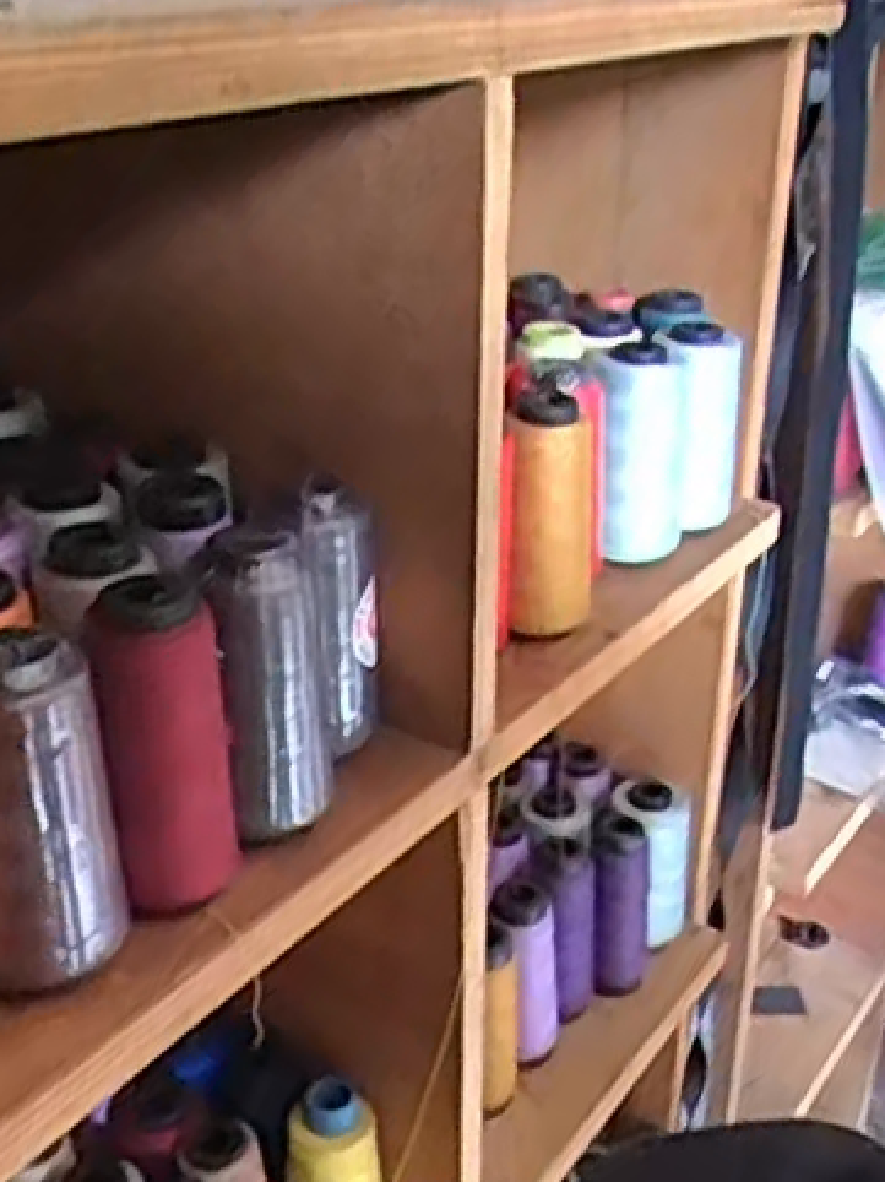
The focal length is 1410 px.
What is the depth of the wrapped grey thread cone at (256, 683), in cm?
50.5
